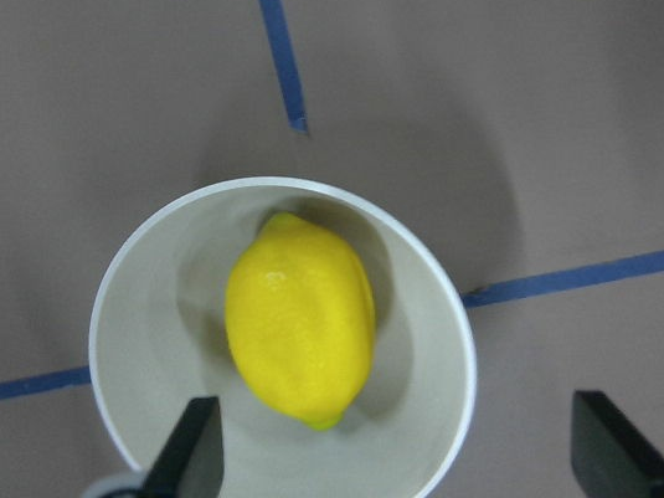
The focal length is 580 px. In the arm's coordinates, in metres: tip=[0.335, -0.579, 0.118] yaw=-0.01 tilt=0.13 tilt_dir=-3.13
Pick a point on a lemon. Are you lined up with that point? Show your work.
Lemon: pixel (299, 293)
Going straight down, the gripper lands at: (406, 296)
Offset right in the picture ≈ -0.042 m
Offset up in the picture ≈ 0.012 m
Picture right, in the arm's axes = (cos(yaw), sin(yaw)) = (cos(-0.01), sin(-0.01)) = (1.000, -0.010)
Picture up, in the arm's axes = (-sin(yaw), cos(yaw)) = (0.010, 1.000)
Move = offset right × picture right + offset up × picture up = -0.042 × (1.000, -0.010) + 0.012 × (0.010, 1.000) = (-0.042, 0.012) m
New position = tip + move = (0.335, -0.579) + (-0.042, 0.012) = (0.293, -0.567) m
Length of the move = √((-0.042)² + 0.012²) = 0.044 m
Lined up (within 0.02 m)? 0.044 ≥ 0.02, so no
